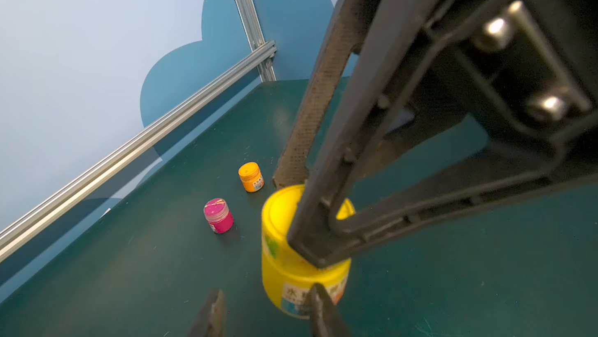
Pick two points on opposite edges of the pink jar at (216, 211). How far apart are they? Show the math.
Physical size: about 4.3 cm
Edge pixels: (211, 200), (225, 231)
Size in pixels = sqrt((225 - 211)^2 + (231 - 200)^2) = 34 px
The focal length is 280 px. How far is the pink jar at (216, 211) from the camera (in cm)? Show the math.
Depth = focal length * physical size / size in pixels = 280 * 4.3 / 34 = 35.4 cm
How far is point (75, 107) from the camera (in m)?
0.49
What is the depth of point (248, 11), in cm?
74.0
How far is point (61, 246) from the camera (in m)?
0.48
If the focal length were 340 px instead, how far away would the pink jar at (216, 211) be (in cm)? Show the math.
Depth = focal length * physical size / size in pixels = 340 * 4.3 / 34 = 43.0 cm
